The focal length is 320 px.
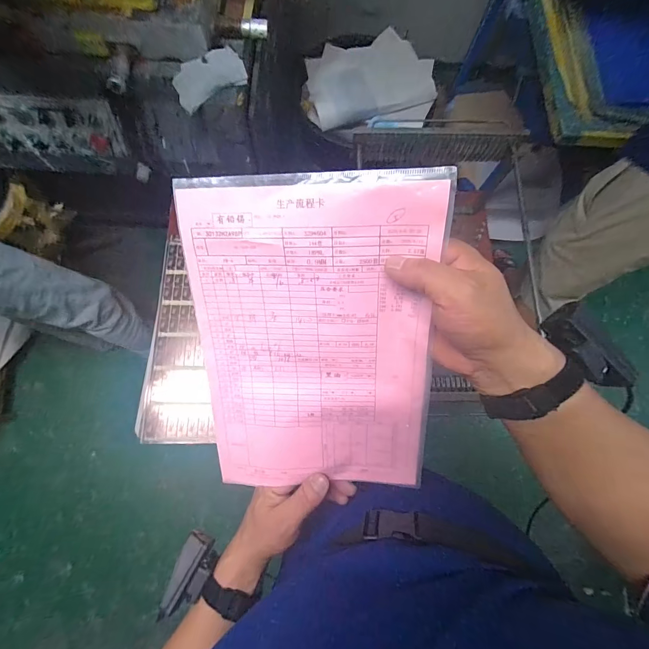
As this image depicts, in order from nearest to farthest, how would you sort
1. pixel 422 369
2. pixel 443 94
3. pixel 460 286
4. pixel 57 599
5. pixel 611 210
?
pixel 460 286, pixel 422 369, pixel 611 210, pixel 57 599, pixel 443 94

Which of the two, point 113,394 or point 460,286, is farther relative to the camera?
point 113,394

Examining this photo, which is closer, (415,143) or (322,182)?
(322,182)

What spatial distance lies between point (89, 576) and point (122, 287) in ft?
3.850

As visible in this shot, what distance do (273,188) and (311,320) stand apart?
4.43 inches

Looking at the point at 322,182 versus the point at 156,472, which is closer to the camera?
the point at 322,182

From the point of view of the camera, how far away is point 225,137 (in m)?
0.747

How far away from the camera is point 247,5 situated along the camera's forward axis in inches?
28.72

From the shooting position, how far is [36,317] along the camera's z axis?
802mm

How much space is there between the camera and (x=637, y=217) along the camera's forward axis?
683 millimetres

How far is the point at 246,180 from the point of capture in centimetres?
24.6

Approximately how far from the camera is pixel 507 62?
4.878 feet

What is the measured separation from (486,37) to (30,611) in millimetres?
2954

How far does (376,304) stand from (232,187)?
0.488 ft

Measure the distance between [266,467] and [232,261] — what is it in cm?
21.8

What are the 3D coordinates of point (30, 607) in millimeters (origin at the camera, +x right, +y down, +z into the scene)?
(-1081, 1040, 1177)

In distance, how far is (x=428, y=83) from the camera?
1.039 meters

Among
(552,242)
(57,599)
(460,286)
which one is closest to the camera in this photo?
(460,286)

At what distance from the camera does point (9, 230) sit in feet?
3.353

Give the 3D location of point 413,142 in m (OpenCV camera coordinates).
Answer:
(0.215, -0.438, 0.771)

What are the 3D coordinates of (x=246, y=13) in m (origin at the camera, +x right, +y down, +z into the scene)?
(-0.177, -0.704, 0.726)

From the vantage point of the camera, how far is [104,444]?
4.371 ft

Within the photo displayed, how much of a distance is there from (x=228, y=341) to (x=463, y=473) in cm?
34.9
